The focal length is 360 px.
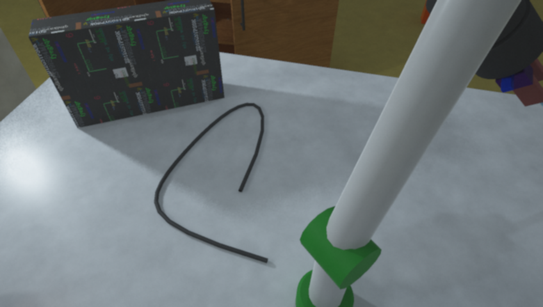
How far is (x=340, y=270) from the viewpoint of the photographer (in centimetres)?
32.5

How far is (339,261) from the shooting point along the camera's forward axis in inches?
12.83

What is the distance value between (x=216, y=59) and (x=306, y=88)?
20.4 centimetres

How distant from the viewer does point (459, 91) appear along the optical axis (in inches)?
9.08

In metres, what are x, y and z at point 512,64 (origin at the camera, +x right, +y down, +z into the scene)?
(0.252, -0.093, 0.380)

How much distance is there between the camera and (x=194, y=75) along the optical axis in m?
0.688

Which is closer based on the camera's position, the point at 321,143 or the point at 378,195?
the point at 378,195

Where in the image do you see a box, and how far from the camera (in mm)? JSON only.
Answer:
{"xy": [131, 59], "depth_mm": 625}

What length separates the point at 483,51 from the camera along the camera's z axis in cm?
21.4

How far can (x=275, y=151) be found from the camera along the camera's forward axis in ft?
2.136

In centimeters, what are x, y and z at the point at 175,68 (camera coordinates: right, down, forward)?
(-17.6, -15.6, 66.6)

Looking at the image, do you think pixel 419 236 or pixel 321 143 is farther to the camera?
pixel 321 143

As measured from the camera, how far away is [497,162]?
2.089 feet

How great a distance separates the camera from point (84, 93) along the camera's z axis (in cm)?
64.2

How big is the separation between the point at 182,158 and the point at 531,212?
572mm

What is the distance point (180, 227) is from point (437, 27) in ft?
1.438

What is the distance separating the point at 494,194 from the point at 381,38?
1.716 metres

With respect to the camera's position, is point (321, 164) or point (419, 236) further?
point (321, 164)
